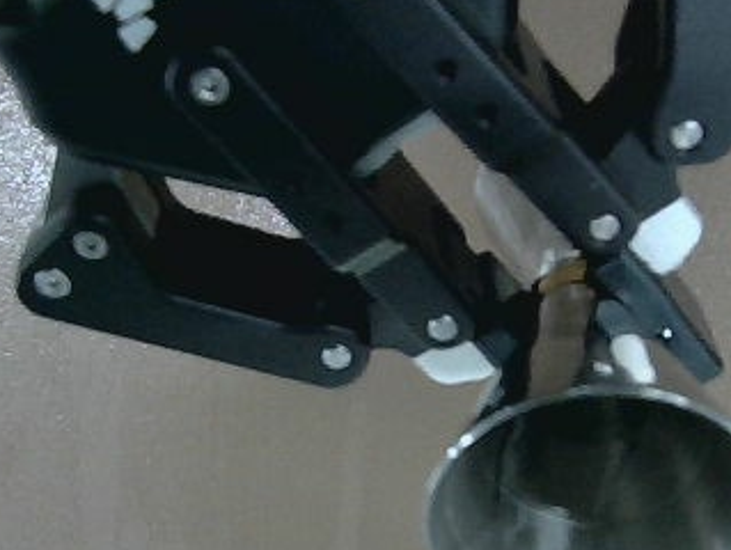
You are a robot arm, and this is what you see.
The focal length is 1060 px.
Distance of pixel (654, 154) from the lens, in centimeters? 15.6 centimeters
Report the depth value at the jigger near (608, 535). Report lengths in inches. 6.2 inches
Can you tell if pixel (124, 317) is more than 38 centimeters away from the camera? no
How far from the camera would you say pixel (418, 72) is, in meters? 0.143 meters
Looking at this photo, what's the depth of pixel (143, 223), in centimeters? 17.2 centimeters
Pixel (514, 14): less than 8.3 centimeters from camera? no
